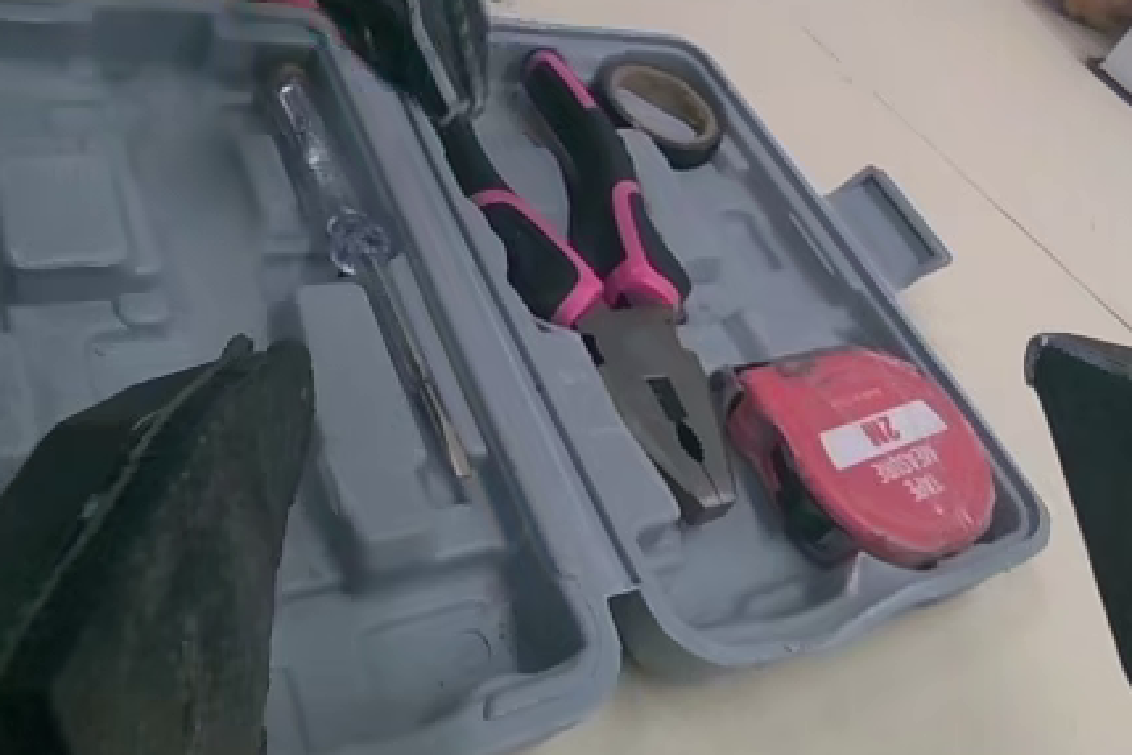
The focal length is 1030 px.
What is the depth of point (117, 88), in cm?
24.5
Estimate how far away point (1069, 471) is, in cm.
9.3
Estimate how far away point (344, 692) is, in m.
0.169
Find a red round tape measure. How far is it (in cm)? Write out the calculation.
Location: (864, 452)
Endpoints: (803, 356), (934, 560)
Span in the image = √((934 - 803)² + (560 - 356)²) = 242 px
Real span ≈ 5.7 cm
Depth = focal length · real span / span in the image = 1030 · 5.7 / 242 = 24.3 cm
